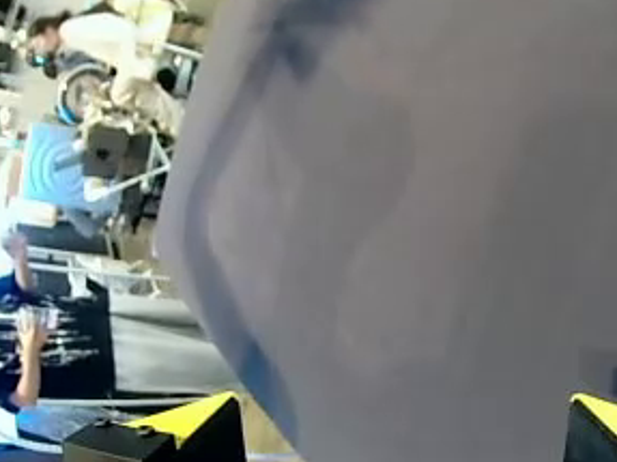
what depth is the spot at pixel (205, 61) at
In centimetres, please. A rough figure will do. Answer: 95 cm
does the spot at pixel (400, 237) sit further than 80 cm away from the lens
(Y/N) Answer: N
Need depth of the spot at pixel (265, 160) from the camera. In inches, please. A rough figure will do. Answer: 24 in
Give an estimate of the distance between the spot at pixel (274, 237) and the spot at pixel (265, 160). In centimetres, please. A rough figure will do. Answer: 12 cm
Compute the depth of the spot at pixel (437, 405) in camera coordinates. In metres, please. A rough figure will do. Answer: 0.34 m
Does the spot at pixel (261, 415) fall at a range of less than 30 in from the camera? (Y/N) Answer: N
